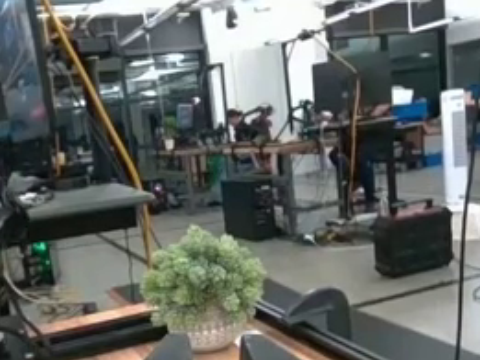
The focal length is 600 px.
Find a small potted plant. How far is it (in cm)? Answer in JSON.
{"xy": [203, 283], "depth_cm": 66.7}
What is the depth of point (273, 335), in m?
0.74
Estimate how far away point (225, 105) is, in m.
5.51
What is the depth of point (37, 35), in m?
1.14
